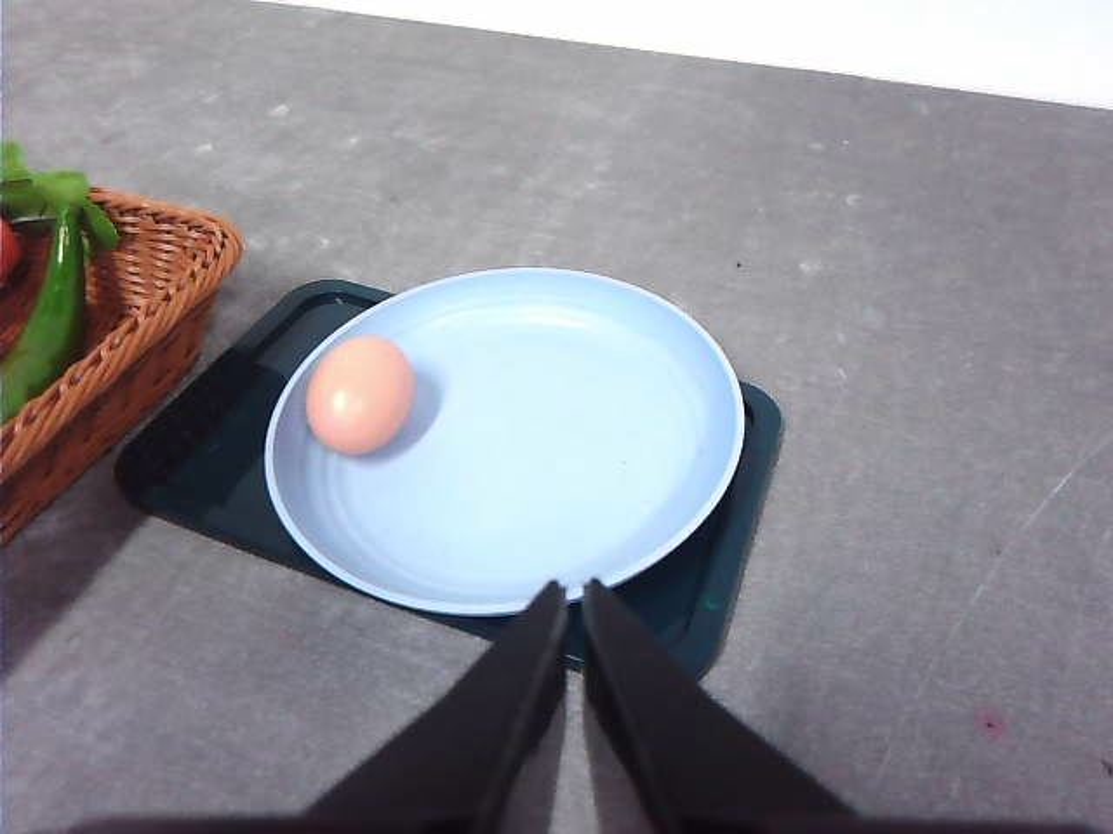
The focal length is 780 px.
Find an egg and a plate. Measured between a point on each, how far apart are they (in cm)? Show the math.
Egg: pixel (360, 383), depth ≈ 32.9 cm
Plate: pixel (566, 447), depth ≈ 34.8 cm
Offset across the image ≈ 9.0 cm
Depth offset = 34.8 − 32.9 = 1.9 cm
Total distance = √(offset across the image² + depth offset²) = √(9.0² + 1.9²) = 9.2 cm
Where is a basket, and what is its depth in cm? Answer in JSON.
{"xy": [113, 395], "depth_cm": 33.2}
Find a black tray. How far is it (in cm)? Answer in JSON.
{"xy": [192, 469], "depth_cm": 34.5}
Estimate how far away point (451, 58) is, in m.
0.661
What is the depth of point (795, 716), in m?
0.273
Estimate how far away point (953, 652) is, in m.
0.289
